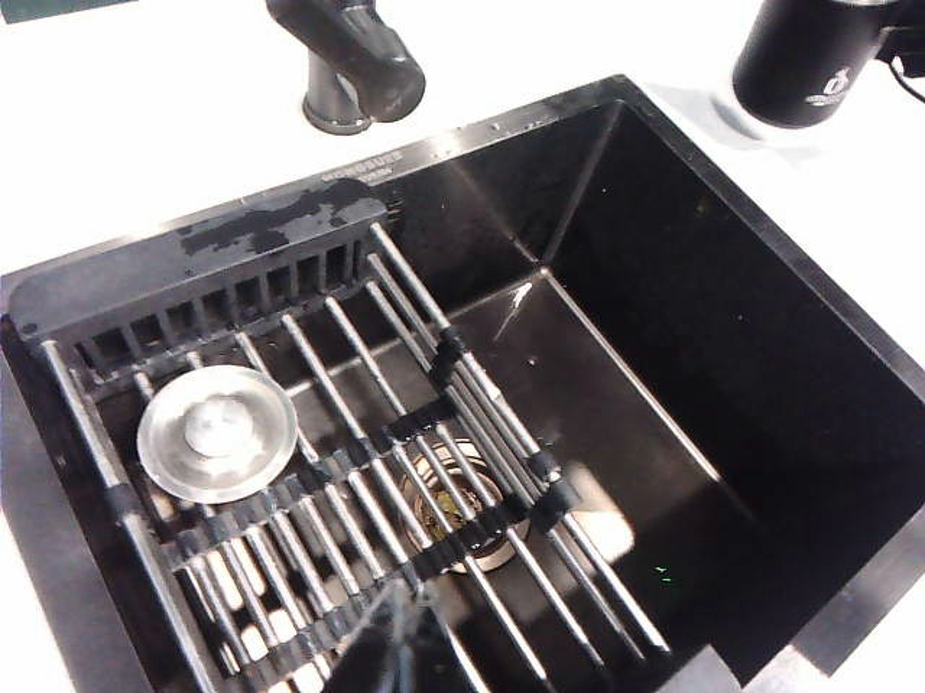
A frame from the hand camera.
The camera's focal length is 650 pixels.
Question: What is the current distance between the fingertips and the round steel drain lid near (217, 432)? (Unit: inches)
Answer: 12.4

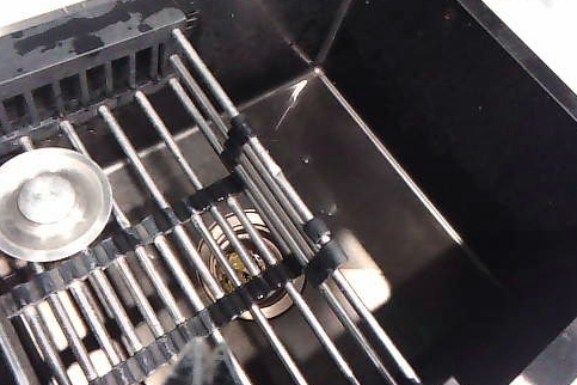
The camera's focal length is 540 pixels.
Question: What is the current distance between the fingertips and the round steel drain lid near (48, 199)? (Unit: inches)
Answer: 12.4

